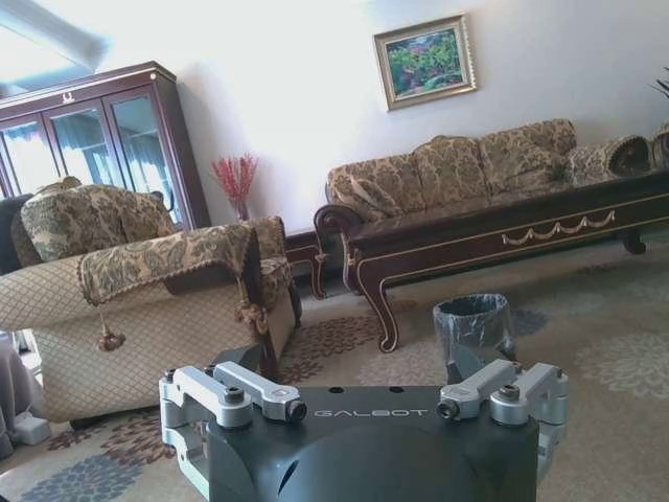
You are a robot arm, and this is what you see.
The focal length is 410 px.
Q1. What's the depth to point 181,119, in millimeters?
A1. 3586

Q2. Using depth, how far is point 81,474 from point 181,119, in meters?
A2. 3.021

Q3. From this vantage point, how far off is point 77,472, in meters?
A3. 1.309

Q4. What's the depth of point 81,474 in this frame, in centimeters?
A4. 128.9

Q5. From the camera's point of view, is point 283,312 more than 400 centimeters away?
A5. no

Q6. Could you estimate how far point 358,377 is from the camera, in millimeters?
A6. 1567

